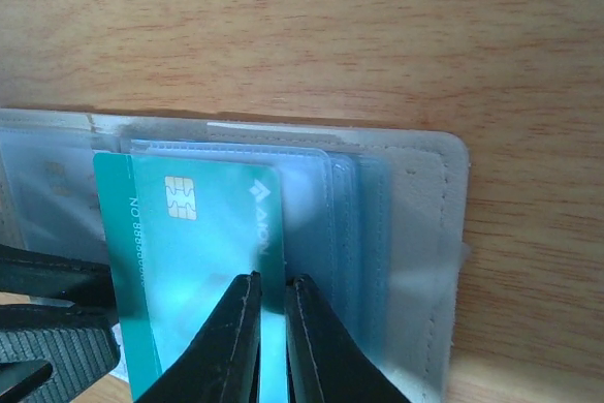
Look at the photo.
Q1. Estimate the left/right move needed to align the gripper with the thin credit card at pixel (189, 224). Give it in inches. Return JSON. Positive means left.
A1. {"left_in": 0.8}

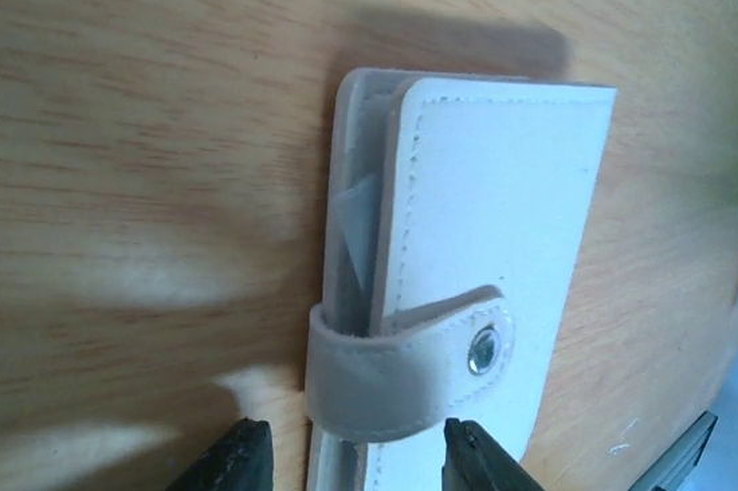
Q2. Estimate the left/right move needed to align the gripper with the card holder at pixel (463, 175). Give it in inches. Return JSON. Use signs: + is left.
A2. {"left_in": -0.7}

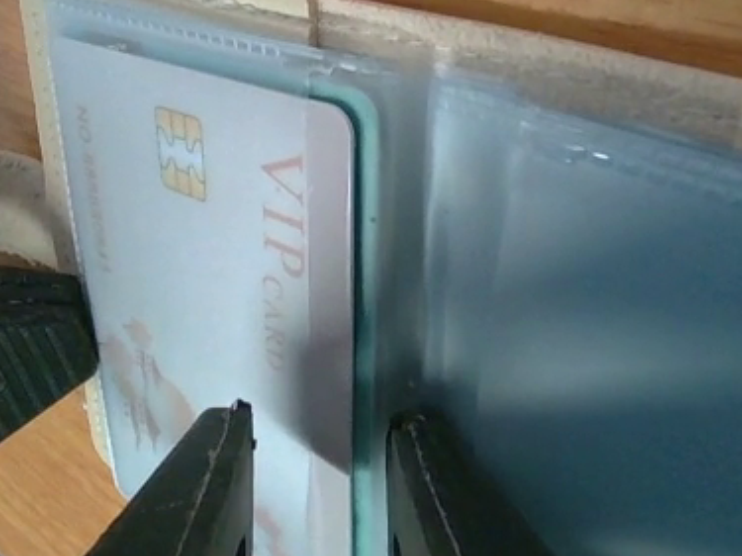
Q3. Estimate the left/right move needed to align the gripper with the card holder at pixel (665, 281). Give it in inches. Return JSON. Positive means left.
A3. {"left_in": -1.2}

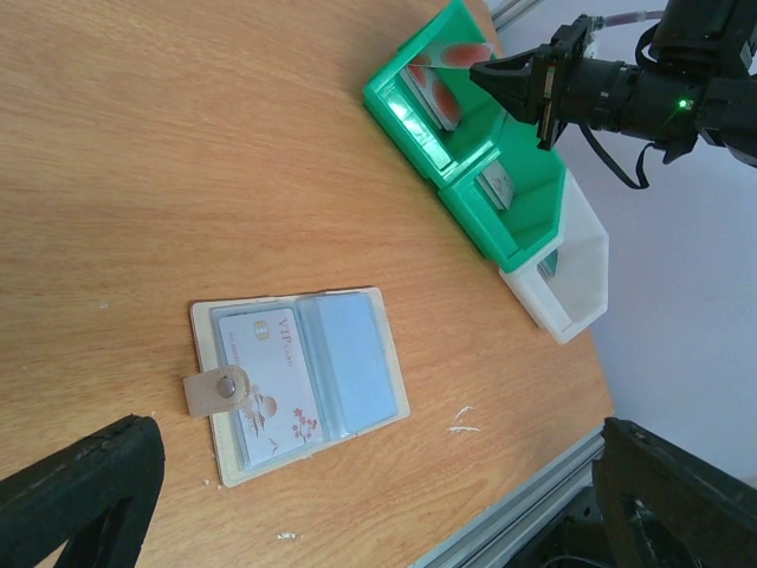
Q4. Estimate the left/right move needed to align the gripper with the card holder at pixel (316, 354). Give it in inches. Return JSON. Positive means left.
A4. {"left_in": 1.7}

